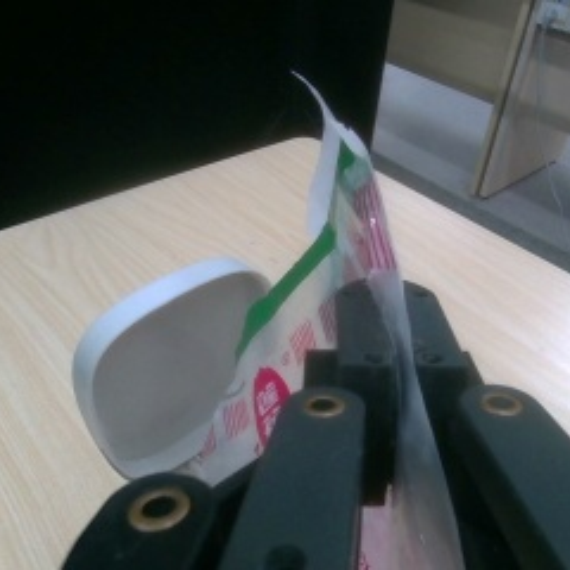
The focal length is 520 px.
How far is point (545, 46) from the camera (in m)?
1.52
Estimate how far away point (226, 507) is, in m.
0.06
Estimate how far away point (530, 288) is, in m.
0.46
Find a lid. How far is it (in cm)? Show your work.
Location: (155, 350)
Endpoints: (108, 460), (203, 261)
Apparent size = √((203 − 108)² + (460 − 261)²) = 221 px
True size ≈ 7.2 cm
Depth = focal length × true size ÷ apparent size = 520 × 7.2 ÷ 221 = 16.9 cm
